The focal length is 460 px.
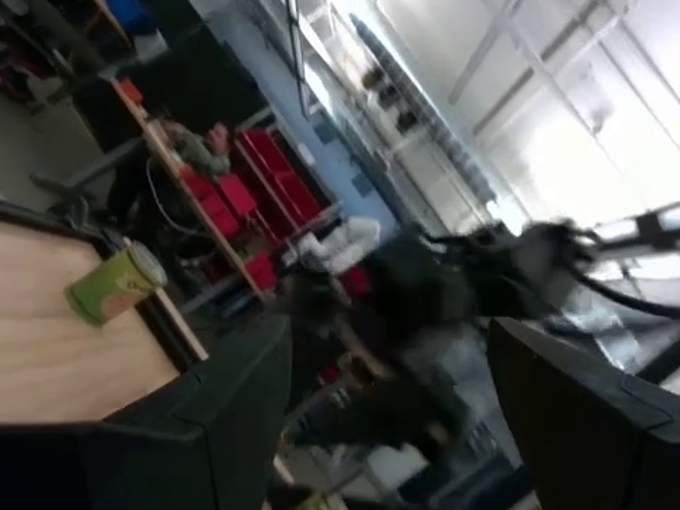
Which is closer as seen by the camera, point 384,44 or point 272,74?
point 384,44

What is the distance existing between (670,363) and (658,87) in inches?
87.47

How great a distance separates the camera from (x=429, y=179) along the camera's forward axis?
4.71 m

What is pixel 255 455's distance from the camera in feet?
0.26

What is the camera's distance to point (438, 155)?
15.206 feet

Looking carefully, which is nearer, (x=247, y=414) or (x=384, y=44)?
(x=247, y=414)

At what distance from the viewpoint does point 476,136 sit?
155.71 inches

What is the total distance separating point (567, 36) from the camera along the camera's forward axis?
260.4cm

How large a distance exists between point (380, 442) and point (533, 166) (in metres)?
3.69

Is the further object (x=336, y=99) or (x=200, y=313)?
(x=336, y=99)

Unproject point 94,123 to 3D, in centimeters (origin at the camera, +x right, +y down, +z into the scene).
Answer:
(-252.4, -134.9, 478.0)

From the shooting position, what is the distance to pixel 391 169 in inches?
192.08

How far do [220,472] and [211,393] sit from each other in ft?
0.04

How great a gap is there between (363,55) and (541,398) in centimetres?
503.9

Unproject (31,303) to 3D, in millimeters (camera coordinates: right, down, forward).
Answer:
(-329, 52, 496)

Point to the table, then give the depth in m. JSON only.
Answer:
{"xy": [163, 148], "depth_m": 3.258}

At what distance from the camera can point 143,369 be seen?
0.64m

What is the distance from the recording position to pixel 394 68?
4.10 meters
